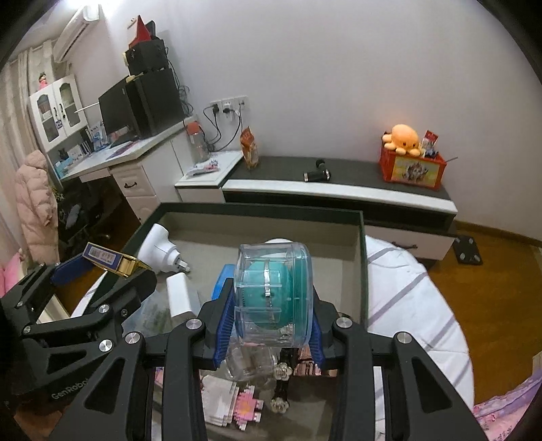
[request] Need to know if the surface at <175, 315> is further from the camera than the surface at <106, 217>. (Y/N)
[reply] N
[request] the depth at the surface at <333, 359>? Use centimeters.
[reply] ~6.2 centimeters
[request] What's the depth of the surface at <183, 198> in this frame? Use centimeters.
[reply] ~112.9 centimeters
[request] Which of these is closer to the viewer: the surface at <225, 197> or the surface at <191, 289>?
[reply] The surface at <191, 289>
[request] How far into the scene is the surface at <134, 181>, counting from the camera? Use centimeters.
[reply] ~91.9 centimeters
